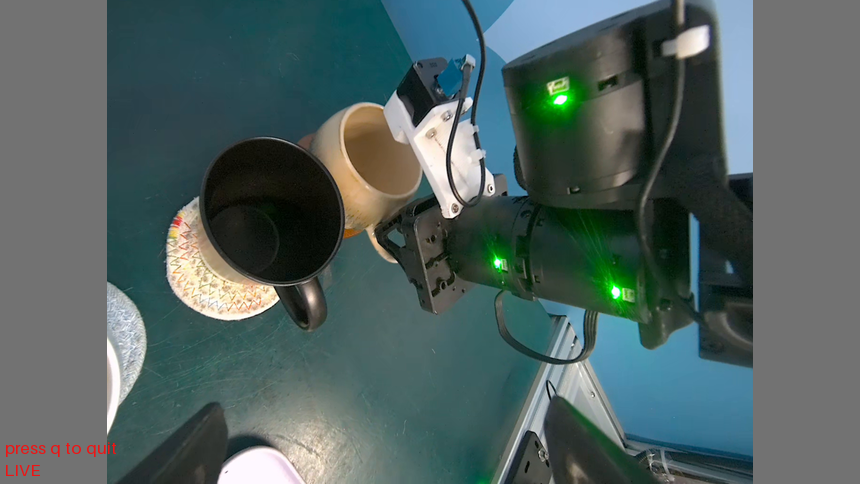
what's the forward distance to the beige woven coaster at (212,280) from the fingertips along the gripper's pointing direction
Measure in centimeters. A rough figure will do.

15

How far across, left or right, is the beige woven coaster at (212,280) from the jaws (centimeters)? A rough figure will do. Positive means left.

14

